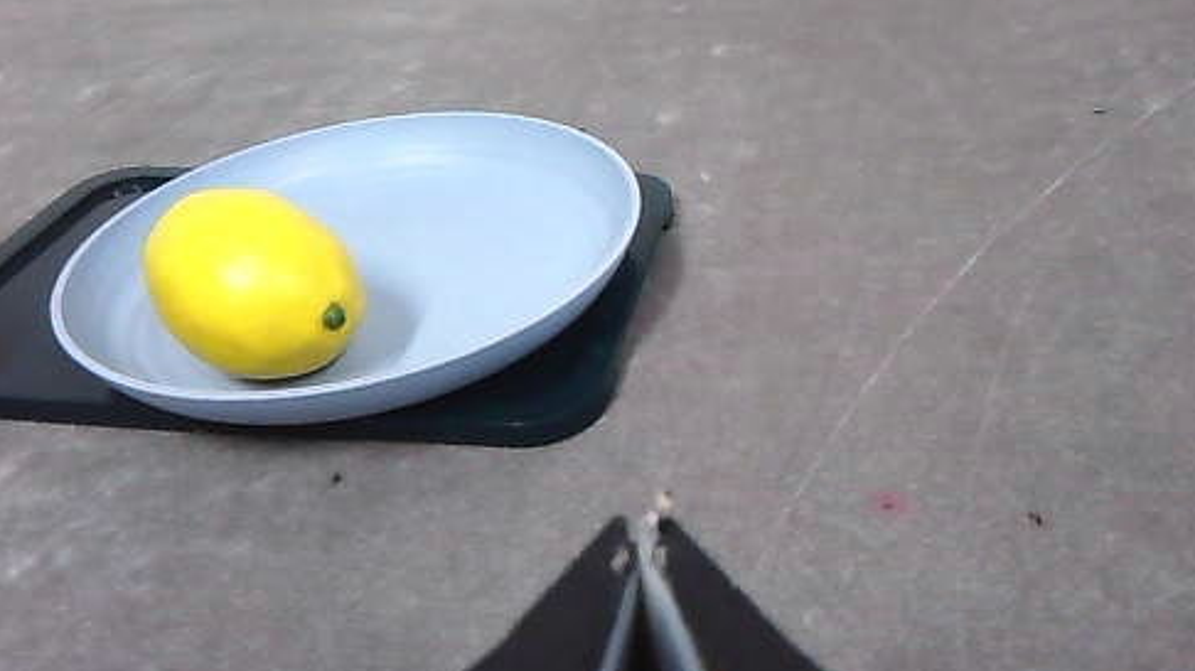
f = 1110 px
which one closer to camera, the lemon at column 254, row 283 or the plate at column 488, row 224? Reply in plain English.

The lemon is in front.

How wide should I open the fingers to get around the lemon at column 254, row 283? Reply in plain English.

About 6.9 centimetres across.

